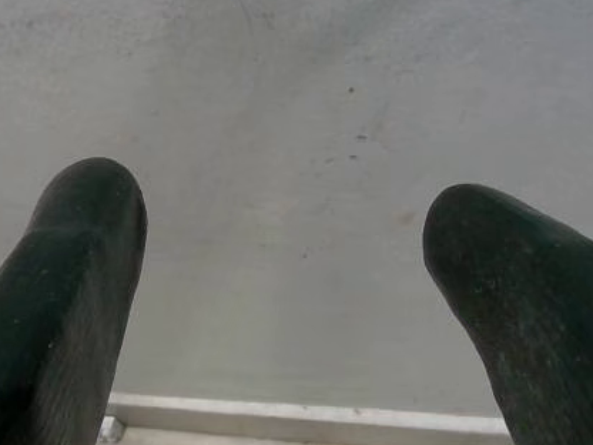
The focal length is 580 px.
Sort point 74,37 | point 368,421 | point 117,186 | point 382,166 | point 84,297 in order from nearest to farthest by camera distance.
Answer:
point 84,297
point 117,186
point 74,37
point 382,166
point 368,421

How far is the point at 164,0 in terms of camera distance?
330mm

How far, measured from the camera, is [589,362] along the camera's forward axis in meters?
0.07

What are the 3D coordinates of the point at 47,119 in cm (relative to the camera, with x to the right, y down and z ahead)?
(-18.1, -7.4, 40.4)

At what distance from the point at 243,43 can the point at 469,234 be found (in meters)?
0.28

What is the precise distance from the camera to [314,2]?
32.7 centimetres

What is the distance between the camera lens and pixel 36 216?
0.08 m

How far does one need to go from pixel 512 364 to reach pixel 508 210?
0.02m

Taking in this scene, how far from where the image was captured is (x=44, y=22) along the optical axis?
0.34 m

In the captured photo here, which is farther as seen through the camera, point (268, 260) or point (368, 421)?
point (368, 421)

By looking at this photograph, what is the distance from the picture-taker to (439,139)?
40.1 cm

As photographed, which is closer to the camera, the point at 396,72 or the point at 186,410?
the point at 396,72

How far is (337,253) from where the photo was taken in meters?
0.50

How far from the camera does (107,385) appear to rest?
8.4 cm

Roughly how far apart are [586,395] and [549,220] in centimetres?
2.8

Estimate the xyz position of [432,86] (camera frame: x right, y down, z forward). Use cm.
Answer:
(8.6, -8.6, 36.8)

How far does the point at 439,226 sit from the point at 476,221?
1.2 centimetres

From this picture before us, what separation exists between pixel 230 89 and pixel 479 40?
0.16 metres

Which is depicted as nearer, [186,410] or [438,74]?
[438,74]

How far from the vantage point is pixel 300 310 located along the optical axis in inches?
22.53

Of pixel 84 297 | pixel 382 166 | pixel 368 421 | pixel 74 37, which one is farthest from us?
pixel 368 421

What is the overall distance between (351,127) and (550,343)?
33.5cm

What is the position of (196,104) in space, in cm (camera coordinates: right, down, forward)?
(-6.9, -8.0, 38.8)
